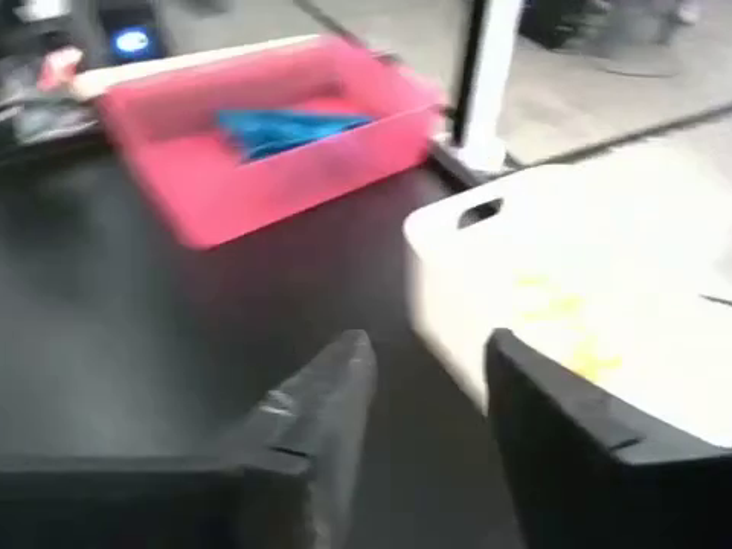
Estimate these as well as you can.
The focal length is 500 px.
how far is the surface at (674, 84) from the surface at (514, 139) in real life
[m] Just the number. 1.20
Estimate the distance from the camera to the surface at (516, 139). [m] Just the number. 2.14
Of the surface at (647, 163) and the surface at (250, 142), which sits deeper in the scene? surface at (647, 163)
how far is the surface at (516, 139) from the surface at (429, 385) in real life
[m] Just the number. 2.04
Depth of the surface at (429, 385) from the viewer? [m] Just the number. 0.31
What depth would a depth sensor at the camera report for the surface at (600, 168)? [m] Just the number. 2.01
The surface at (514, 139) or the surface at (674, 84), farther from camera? surface at (674, 84)
